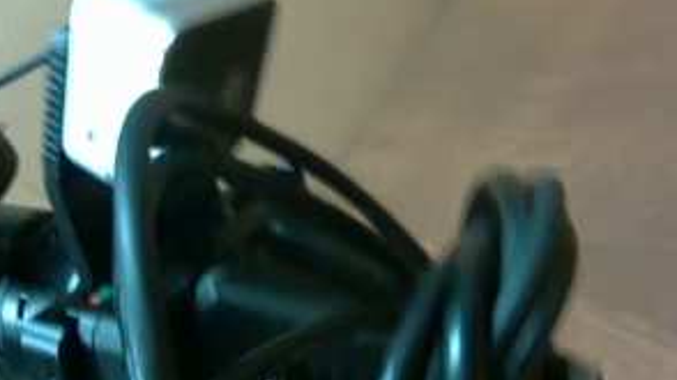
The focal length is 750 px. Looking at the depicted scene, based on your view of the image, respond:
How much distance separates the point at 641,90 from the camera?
27.49 inches

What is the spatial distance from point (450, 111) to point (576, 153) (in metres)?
0.26

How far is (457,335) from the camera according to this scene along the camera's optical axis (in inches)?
4.29

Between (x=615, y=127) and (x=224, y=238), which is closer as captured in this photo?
(x=224, y=238)

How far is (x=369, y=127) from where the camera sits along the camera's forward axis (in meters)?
1.12

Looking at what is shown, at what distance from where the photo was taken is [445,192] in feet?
2.76

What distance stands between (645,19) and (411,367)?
72.7 cm

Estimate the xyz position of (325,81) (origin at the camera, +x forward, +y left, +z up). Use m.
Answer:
(1.147, 0.023, 0.164)

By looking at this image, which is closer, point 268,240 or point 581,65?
point 268,240

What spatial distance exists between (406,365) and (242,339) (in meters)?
0.06

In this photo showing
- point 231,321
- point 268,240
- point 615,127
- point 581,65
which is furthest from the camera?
point 581,65

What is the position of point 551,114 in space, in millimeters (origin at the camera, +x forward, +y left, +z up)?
(779, -202, 75)

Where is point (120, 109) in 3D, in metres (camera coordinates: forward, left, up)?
(0.153, 0.046, 0.017)

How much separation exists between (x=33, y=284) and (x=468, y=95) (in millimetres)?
795

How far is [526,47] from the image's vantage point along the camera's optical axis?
0.90 m

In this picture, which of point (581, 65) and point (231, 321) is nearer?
point (231, 321)

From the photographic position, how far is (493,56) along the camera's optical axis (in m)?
0.95

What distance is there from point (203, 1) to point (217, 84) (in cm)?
1.9

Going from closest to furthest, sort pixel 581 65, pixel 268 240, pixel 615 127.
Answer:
pixel 268 240 → pixel 615 127 → pixel 581 65

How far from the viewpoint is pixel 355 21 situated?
1151 millimetres

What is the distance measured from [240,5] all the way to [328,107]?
3.275 feet

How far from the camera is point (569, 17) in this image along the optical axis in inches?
34.15

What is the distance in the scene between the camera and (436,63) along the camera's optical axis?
1.08m
